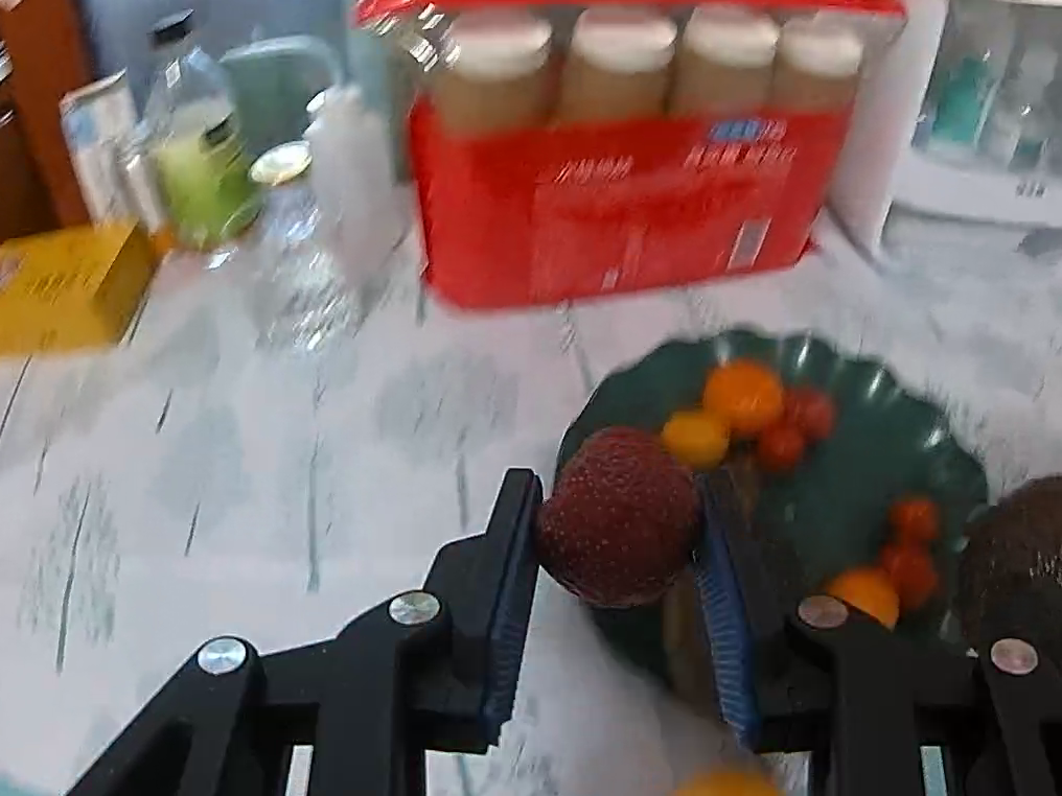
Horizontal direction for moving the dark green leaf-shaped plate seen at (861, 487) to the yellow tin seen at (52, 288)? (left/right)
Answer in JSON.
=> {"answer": "left"}
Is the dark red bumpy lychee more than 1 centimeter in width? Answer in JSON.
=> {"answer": true}
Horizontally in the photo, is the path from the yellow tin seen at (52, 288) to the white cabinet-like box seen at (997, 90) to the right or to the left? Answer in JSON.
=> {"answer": "right"}
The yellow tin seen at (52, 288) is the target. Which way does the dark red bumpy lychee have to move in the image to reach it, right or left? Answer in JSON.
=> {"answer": "left"}
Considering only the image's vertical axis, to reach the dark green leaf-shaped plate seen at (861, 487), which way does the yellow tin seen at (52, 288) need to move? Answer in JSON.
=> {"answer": "down"}
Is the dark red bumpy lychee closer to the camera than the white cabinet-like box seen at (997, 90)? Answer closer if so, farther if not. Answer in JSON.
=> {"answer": "closer"}
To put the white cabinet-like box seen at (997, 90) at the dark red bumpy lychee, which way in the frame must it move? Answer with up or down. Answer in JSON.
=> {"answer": "down"}
